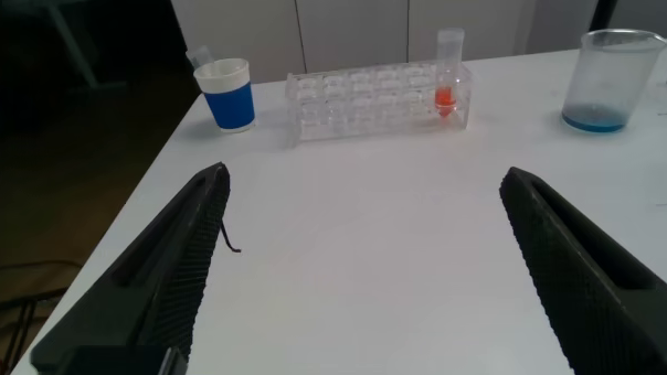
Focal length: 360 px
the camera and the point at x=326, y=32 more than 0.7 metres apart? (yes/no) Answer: yes
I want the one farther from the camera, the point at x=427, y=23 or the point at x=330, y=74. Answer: point at x=427, y=23
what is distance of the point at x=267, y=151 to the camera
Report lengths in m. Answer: 0.5
